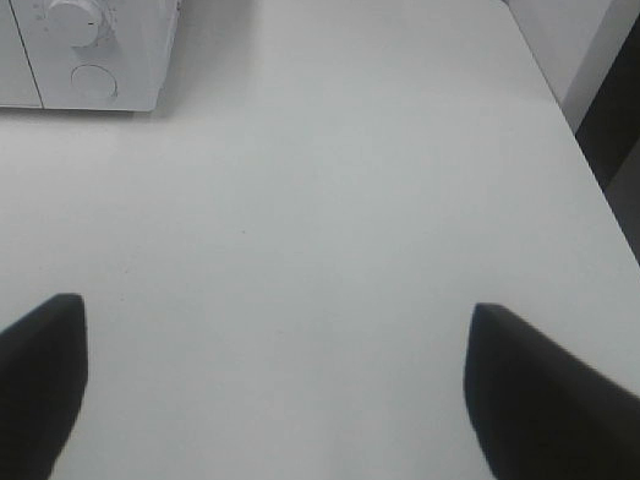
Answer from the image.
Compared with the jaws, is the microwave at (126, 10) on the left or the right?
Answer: Left
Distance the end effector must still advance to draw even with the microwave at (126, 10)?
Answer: About 14.3 inches
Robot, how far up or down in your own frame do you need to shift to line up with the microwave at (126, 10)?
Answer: 1.1 inches up
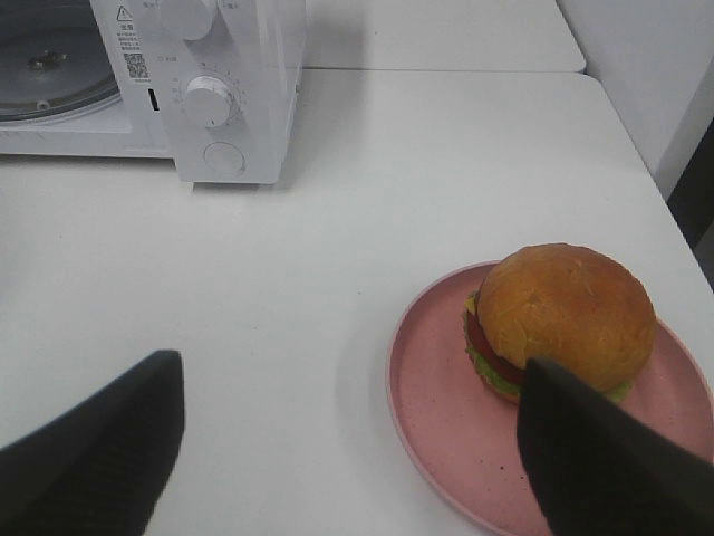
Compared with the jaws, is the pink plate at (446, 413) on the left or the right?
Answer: Right
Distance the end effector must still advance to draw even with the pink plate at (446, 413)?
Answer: About 7.8 inches
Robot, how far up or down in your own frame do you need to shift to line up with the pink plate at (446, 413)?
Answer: 6.2 inches down
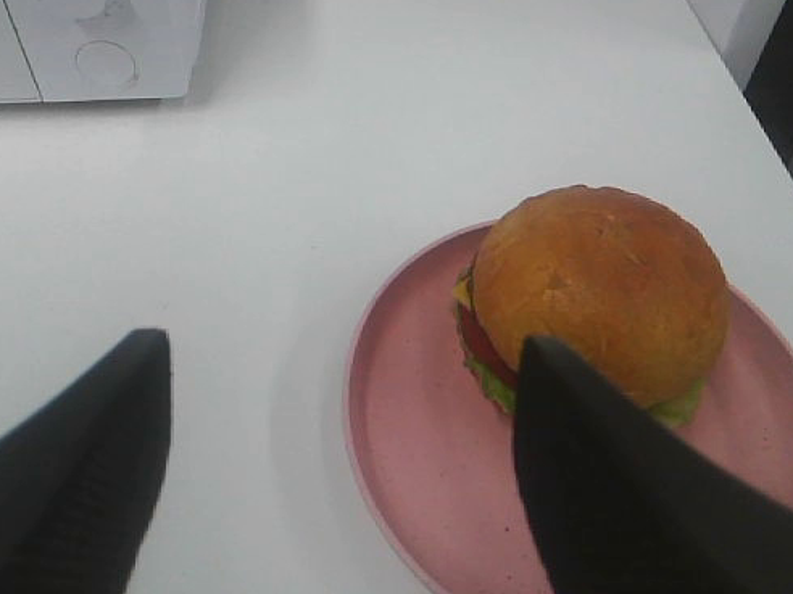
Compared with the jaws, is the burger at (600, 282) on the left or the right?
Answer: Right
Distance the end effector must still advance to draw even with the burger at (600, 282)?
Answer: About 6.7 inches
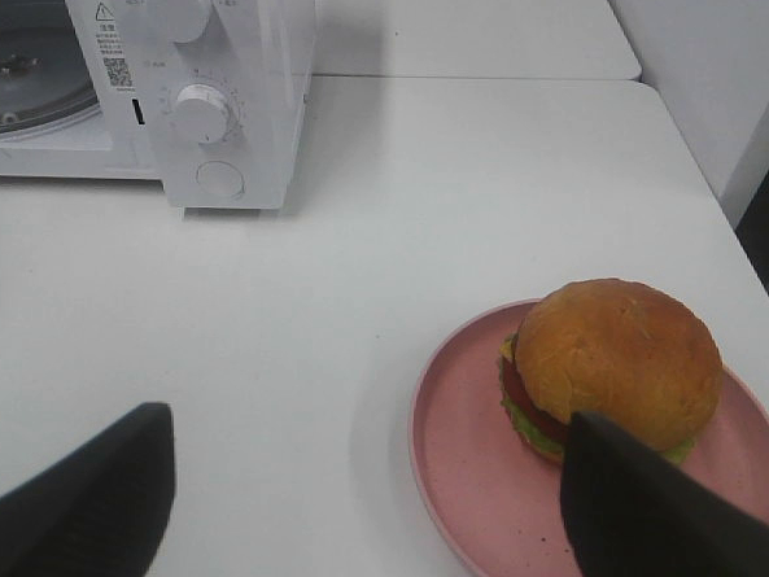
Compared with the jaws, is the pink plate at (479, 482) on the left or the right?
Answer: Right
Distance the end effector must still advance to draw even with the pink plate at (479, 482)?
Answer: About 7.7 inches
